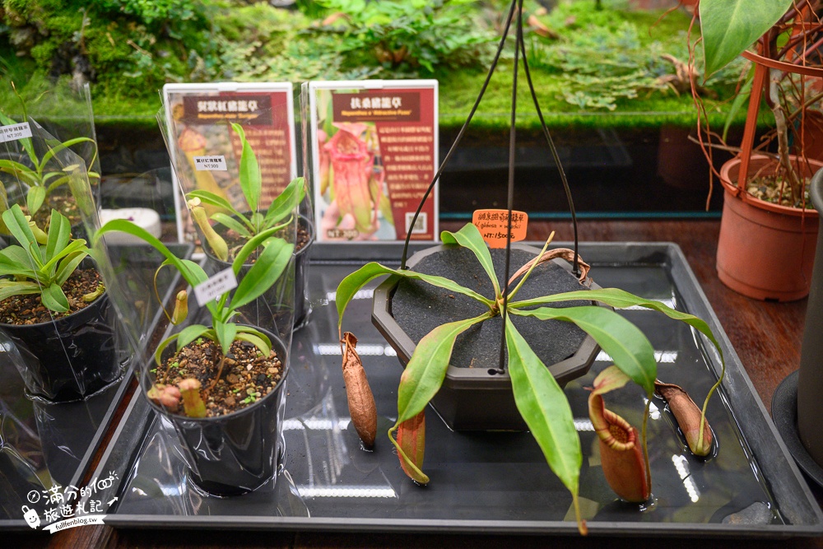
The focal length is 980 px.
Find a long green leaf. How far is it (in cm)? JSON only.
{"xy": [624, 303], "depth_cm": 68.1}
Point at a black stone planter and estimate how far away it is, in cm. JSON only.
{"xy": [482, 340], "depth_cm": 69.1}
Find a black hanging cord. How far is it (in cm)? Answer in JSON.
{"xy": [552, 149], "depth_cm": 65.7}
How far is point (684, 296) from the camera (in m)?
0.86
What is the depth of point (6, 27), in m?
0.93
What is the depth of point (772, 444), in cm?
69.0
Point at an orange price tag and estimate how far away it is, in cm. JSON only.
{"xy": [499, 225], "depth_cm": 75.3}
